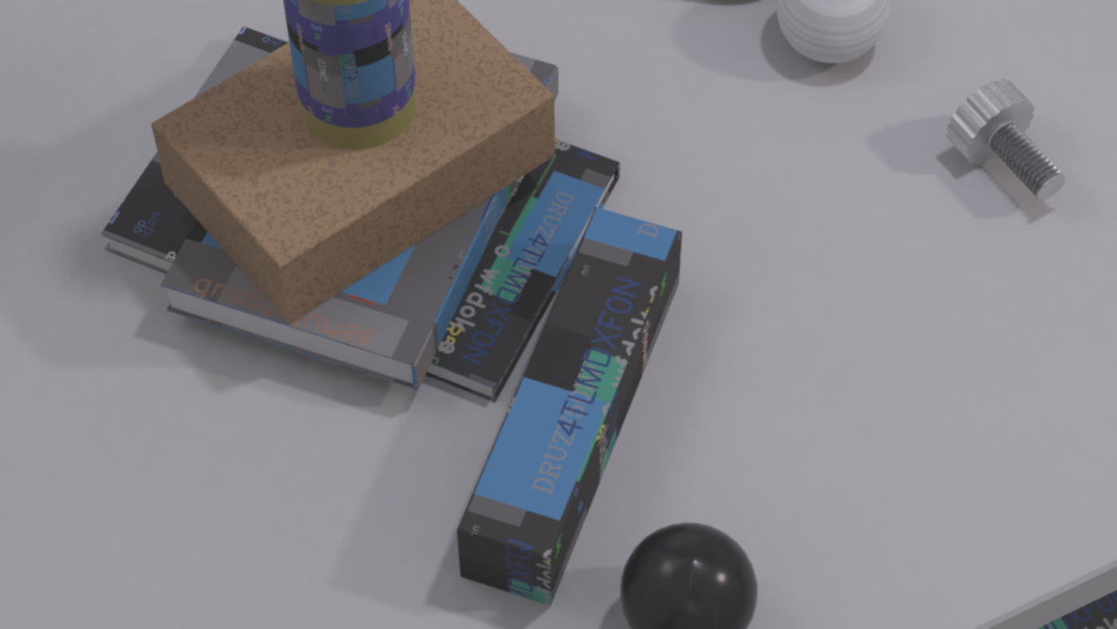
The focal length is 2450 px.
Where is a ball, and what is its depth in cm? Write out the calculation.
Location: (688, 580)
Opposite edges: (621, 575), (755, 575)
Size in pixels = 755 - 621 = 134 px
Actual size ~ 5.2 cm
Depth = focal length * actual size / size in pixels = 2450 * 5.2 / 134 = 95.1 cm
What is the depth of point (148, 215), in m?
1.088
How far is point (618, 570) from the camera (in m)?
1.004
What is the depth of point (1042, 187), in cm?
108.1
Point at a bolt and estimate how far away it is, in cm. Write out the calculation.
Location: (1003, 136)
Opposite edges: (967, 98), (1058, 190)
Size in pixels = sqrt((1058 - 967)**2 + (190 - 98)**2) = 129 px
Actual size ~ 5.7 cm
Depth = focal length * actual size / size in pixels = 2450 * 5.7 / 129 = 108.3 cm
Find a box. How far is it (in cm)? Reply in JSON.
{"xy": [349, 199], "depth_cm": 101.4}
